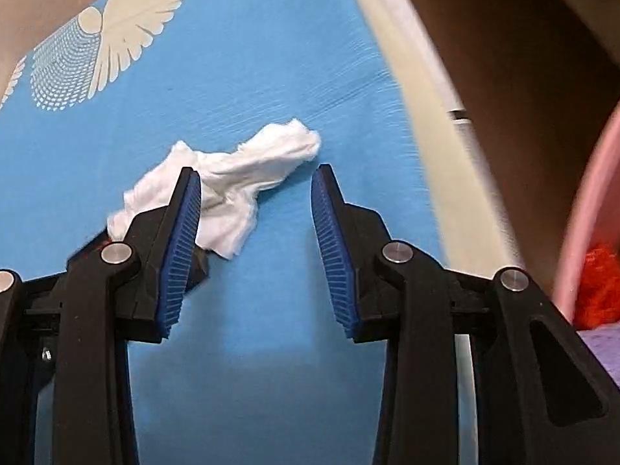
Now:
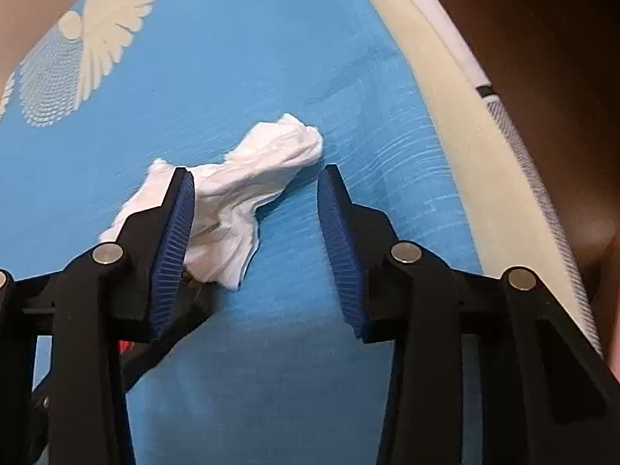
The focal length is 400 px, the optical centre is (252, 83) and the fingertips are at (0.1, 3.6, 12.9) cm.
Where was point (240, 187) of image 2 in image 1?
[247, 171]
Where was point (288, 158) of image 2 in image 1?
[290, 152]
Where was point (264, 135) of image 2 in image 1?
[272, 133]
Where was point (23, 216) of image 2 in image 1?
[26, 191]
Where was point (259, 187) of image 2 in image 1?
[262, 173]
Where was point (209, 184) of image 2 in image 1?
[220, 165]
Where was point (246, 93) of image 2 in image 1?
[257, 96]
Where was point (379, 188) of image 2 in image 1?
[365, 185]
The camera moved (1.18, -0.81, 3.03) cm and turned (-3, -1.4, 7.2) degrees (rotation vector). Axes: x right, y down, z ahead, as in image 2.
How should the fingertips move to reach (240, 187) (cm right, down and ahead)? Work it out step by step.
Match in image 1: (247, 171)
Lens distortion: small
Corrected for the turn = (247, 171) rotated by (3, 1.4, -7.2) degrees = (266, 149)
Parallax in y = 149 - 187 = -38 px
Pixels from centre = 149 - 83 = 66 px
Depth = (focal length · move down - pixels from centre · move ahead) / parallax = (400 · (-0.81) - 66 · 3.03) / (-38) = (-324 - 199.98) / (-38) = -523.98 / (-38) = 13.8 cm
Right of the camera = (x - centre x) · depth / focal length = (240 - 252) · 13.8 / 400 = -0.4 cm
Down from the camera = (y - centre y) · depth / focal length = (187 - 83) · 13.8 / 400 = 3.6 cm
Offset = (right, down, depth) - fingertips = (-0.4, 3.6, 13.8) - (0.1, 3.6, 12.9) = (-0.5, 0.0, 0.9) cm
Is that point where the fingertips would close? maybe
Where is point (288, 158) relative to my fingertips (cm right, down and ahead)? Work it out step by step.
Match in image 1: (290, 152)
Lens distortion: small
Corrected for the turn = (290, 152) rotated by (3, 1.4, -7.2) degrees = (307, 125)
Parallax in y = 125 - 158 = -33 px
Pixels from centre = 125 - 83 = 42 px
Depth = (focal length · move down - pixels from centre · move ahead) / parallax = (400 · (-0.81) - 42 · 3.03) / (-33) = (-324 - 127.26) / (-33) = -451.26 / (-33) = 13.7 cm
Right of the camera = (x - centre x) · depth / focal length = (288 - 252) · 13.7 / 400 = 1.2 cm
Down from the camera = (y - centre y) · depth / focal length = (158 - 83) · 13.7 / 400 = 2.6 cm
Offset = (right, down, depth) - fingertips = (1.2, 2.6, 13.7) - (0.1, 3.6, 12.9) = (1.1, -1.0, 0.8) cm
Is that point where the fingertips would close? maybe
